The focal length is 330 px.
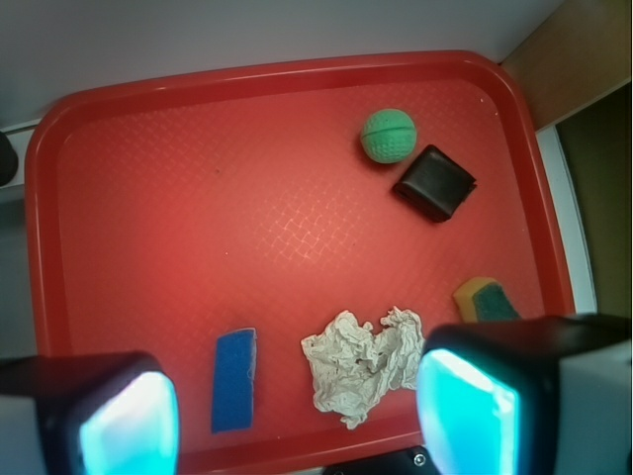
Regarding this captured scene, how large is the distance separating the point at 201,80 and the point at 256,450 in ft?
0.987

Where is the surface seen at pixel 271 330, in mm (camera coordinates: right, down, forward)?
(-23, 71, 262)

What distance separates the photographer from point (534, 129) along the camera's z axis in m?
0.278

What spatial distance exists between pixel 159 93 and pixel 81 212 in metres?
0.116

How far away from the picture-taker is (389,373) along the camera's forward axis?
24.5 centimetres

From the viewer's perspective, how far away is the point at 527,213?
0.286 m

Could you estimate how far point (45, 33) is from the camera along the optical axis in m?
0.196

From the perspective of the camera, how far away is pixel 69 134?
260 mm

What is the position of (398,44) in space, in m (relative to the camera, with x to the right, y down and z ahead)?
(0.082, -0.167, 0.266)

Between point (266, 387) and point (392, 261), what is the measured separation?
145 mm

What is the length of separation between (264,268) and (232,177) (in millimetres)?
79

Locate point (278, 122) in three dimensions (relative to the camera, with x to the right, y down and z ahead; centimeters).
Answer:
(-1.9, -10.2, 27.5)

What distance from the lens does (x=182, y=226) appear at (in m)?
0.262

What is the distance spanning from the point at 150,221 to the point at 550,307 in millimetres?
353

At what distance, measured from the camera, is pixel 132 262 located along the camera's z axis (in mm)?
257

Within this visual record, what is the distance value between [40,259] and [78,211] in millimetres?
48

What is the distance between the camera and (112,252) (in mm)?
256

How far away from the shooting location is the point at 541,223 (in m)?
0.277
